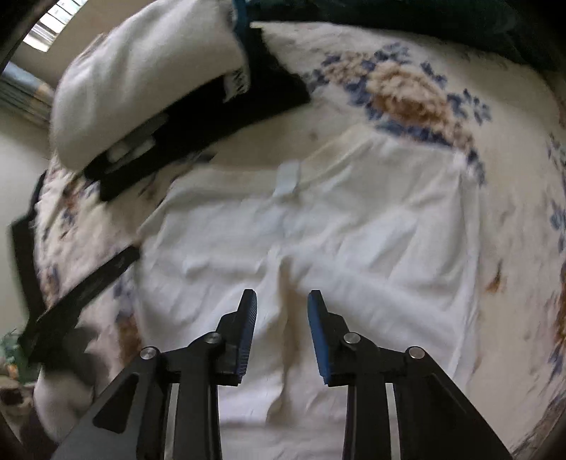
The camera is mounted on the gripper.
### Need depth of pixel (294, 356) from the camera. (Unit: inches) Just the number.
6.7

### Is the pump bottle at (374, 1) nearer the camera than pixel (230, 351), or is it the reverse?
Not in view

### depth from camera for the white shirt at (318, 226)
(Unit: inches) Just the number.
7.4

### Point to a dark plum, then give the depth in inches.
Not found

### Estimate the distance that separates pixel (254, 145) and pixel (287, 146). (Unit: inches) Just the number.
1.5

